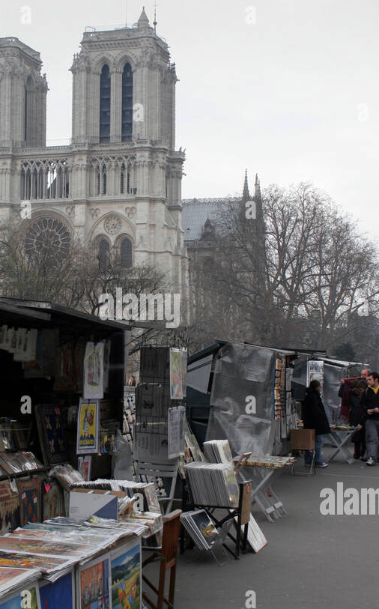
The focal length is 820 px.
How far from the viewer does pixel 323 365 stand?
24053 millimetres

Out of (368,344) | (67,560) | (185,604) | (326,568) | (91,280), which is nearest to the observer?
(67,560)

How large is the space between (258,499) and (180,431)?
8.61ft

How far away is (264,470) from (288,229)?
119 feet

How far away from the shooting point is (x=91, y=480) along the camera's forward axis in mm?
8470

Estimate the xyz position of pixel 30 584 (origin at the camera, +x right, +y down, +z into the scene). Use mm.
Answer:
(-851, 1500, 4297)

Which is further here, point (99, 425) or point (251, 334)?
point (251, 334)

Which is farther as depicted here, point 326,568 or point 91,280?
point 91,280

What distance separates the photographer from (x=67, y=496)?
7.70 meters

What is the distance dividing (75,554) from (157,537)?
95.6 inches

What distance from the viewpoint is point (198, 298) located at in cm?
5400

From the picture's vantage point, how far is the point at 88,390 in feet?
29.0

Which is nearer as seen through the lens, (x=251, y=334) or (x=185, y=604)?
(x=185, y=604)

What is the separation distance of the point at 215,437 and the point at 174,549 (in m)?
7.79

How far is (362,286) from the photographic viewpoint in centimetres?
4770

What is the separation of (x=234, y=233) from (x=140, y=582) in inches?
1659

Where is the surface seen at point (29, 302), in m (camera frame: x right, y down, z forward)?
(-1.47, -0.02, 7.47)

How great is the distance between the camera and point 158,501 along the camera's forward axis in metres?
8.15

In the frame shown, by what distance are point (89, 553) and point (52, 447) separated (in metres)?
3.05

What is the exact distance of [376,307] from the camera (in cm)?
5106

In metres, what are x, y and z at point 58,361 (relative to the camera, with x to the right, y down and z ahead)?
(-1.37, 0.60, 8.55)

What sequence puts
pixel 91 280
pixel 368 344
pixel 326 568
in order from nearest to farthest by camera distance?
pixel 326 568 < pixel 91 280 < pixel 368 344

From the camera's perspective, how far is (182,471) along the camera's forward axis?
363 inches
